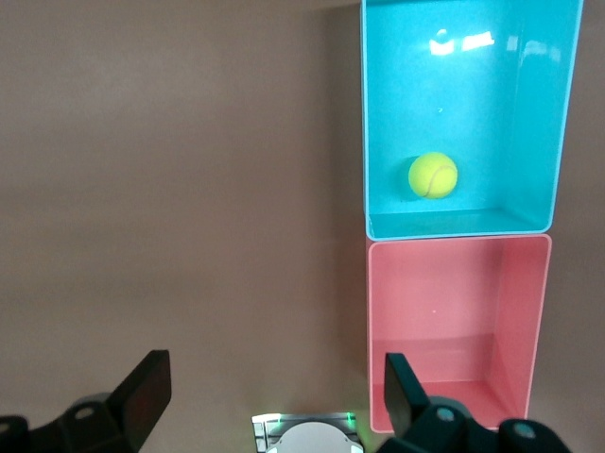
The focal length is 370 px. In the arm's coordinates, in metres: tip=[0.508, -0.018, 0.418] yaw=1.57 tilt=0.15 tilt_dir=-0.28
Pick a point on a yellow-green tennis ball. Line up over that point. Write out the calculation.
Yellow-green tennis ball: at (433, 172)
Going straight down, the gripper lands at: (306, 197)
Gap right in the image ≈ 0.175 m
Gap up in the image ≈ 0.045 m
Image right, in the arm's axes = (cos(yaw), sin(yaw)) = (cos(1.57), sin(1.57)) = (0.001, 1.000)
Image up, in the arm's axes = (-sin(yaw), cos(yaw)) = (-1.000, 0.001)
Move = gap right * image right + gap up * image up = 0.175 * (0.001, 1.000) + 0.045 * (-1.000, 0.001) = (-0.045, 0.175) m
Target = tip + move = (0.508, -0.018) + (-0.045, 0.175) = (0.463, 0.157) m
Length of the move = sqrt((-0.045)^2 + 0.175^2) = 0.181 m
Lined up already (within 0.02 m)? 0.181 >= 0.02, so no
